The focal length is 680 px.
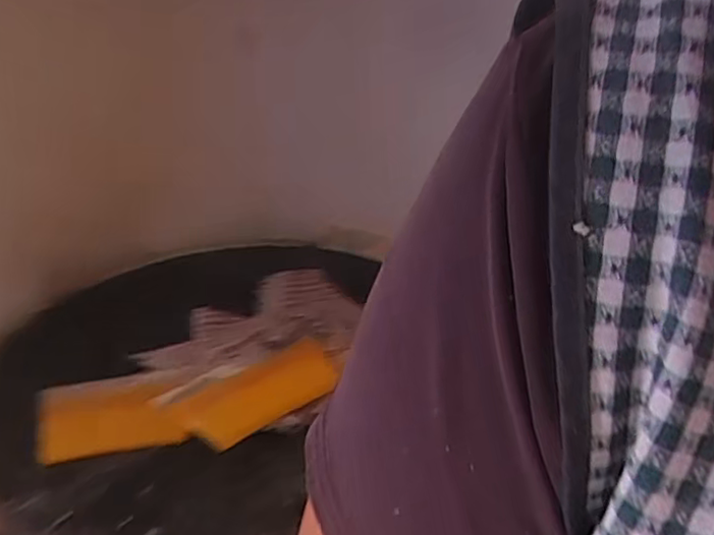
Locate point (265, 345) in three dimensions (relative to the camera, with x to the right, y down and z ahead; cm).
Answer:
(-11.4, 9.7, 84.6)

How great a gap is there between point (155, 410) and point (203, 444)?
82 mm

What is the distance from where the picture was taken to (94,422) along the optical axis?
2.503 feet

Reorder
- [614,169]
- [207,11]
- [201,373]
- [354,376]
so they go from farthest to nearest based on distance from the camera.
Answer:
[201,373], [207,11], [354,376], [614,169]

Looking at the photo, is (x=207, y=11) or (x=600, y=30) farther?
(x=207, y=11)

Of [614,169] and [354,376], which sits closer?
[614,169]

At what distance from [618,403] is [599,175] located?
57 millimetres

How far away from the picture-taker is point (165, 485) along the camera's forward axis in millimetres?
692

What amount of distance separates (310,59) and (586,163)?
271 mm

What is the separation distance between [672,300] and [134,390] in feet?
2.46

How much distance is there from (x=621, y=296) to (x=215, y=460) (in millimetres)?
619

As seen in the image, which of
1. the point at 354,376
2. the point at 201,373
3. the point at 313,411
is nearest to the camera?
the point at 354,376

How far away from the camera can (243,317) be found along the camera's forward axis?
0.93 metres

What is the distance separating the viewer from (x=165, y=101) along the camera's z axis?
0.44 meters

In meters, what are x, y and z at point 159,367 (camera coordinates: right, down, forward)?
(-0.250, 0.127, 0.857)

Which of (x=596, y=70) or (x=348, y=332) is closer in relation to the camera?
(x=596, y=70)

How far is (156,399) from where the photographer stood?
78.0cm

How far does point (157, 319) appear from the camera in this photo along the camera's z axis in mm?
897

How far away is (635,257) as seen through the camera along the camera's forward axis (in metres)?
0.16

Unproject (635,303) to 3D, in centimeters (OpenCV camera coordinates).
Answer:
(6.6, 0.9, 16.2)

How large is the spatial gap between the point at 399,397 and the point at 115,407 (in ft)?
2.13

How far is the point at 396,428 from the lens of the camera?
0.22 m

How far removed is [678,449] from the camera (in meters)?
0.16
